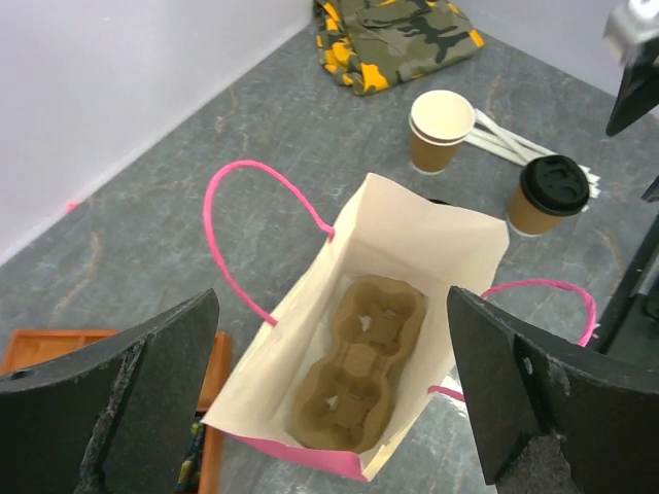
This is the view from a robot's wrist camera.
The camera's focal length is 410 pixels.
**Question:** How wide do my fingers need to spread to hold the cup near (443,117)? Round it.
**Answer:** 8 centimetres

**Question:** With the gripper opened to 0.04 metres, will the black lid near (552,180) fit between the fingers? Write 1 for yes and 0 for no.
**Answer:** 0

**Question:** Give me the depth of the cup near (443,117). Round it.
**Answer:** 56 centimetres

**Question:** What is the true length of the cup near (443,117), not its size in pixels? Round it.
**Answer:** 12 centimetres

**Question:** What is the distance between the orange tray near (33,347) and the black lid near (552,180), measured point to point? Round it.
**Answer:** 70 centimetres

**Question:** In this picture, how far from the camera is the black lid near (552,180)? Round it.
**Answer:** 51 centimetres

